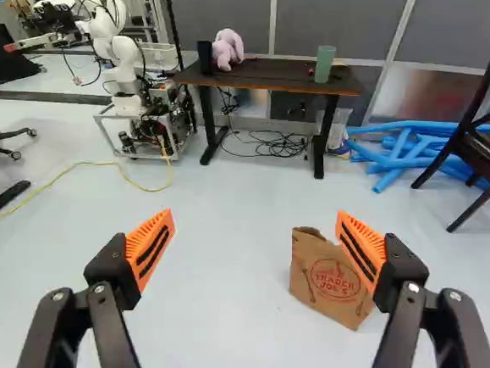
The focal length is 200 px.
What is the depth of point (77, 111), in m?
2.295
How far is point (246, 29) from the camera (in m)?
1.449
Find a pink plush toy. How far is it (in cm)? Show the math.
Position in the image: (228, 50)
Edge pixels: (228, 28), (228, 70)
Size in the image = 70 − 28 = 42 px
Real size ≈ 27.2 cm
Depth = focal length × real size / size in the image = 200 × 27.2 / 42 = 129.5 cm
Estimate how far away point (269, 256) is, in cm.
103.1
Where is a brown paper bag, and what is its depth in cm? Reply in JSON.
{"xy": [316, 276], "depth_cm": 78.6}
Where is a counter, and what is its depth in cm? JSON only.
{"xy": [273, 73], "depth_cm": 126.2}
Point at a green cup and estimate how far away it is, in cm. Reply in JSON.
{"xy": [325, 64], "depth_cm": 103.8}
